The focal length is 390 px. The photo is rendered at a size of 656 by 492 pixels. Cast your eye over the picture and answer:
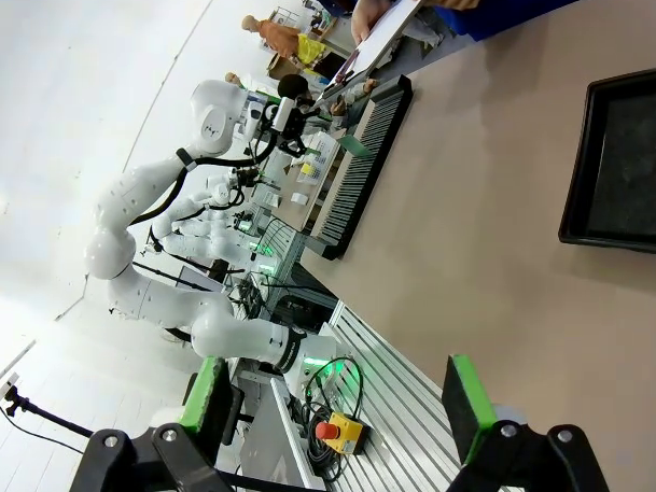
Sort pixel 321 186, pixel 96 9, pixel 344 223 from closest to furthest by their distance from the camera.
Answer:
pixel 344 223 < pixel 321 186 < pixel 96 9

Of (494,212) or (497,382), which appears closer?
(497,382)

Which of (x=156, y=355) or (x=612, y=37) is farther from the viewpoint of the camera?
(x=156, y=355)

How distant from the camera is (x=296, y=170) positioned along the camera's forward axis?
8.607 ft

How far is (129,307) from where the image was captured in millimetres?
860

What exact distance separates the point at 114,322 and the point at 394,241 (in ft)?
16.400

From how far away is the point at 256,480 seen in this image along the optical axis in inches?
24.04

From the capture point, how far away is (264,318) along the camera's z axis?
6.888 ft

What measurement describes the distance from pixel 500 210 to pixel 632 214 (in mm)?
206

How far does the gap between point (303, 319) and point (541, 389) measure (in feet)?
7.726

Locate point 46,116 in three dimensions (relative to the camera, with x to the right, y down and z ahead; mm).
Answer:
(-3802, -1766, 4066)

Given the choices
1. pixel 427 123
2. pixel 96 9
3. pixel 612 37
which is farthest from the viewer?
pixel 96 9

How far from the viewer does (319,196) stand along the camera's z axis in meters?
1.999

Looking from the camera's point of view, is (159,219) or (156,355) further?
(156,355)

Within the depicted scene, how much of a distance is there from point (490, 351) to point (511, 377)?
0.152ft

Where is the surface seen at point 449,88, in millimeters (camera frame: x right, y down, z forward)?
(248, -320, 719)

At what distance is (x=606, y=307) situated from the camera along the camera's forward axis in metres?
0.279

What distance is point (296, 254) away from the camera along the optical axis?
2.151 m

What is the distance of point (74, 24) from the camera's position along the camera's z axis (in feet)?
12.877

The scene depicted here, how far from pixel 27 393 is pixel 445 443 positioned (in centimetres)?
355.0

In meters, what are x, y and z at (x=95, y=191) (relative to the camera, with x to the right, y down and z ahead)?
(-3.104, -0.742, 4.503)

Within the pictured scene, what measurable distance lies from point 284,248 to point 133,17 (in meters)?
4.397

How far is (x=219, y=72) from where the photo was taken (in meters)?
4.689
